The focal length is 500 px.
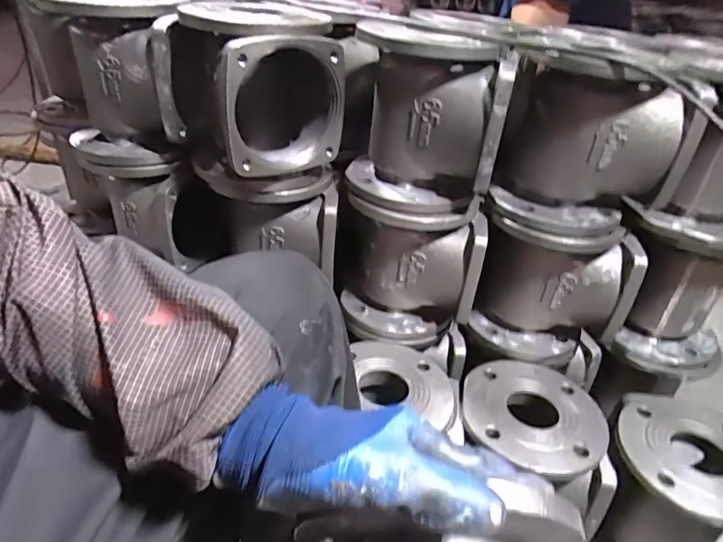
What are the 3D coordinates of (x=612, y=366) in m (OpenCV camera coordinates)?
(0.473, 0.180, 0.952)

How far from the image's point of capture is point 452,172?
615mm

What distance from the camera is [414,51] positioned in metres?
0.522

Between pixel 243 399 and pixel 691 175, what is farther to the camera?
pixel 691 175

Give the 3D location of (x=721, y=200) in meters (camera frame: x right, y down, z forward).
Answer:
(0.438, -0.086, 0.613)

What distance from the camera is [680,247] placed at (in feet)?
2.030

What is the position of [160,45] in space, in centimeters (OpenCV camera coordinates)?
(-23.5, -26.3, 58.9)

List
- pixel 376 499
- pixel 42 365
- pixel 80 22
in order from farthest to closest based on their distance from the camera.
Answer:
1. pixel 80 22
2. pixel 42 365
3. pixel 376 499

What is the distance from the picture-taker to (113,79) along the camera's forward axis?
24.28 inches

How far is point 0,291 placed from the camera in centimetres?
25.9

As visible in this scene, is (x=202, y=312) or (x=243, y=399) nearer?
(x=243, y=399)

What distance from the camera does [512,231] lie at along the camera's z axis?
0.629 metres

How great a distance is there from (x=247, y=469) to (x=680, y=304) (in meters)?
0.675

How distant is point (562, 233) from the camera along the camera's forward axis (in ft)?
1.976

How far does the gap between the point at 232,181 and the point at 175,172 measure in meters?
0.093

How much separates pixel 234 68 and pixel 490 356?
19.58 inches

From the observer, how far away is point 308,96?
611 millimetres

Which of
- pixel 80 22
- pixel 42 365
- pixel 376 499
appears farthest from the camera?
pixel 80 22

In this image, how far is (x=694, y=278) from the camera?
2.247ft

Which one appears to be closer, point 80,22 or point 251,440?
point 251,440

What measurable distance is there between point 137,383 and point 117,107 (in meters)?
0.510

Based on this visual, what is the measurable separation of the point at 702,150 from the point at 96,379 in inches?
25.42

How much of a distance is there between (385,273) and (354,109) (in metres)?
0.267
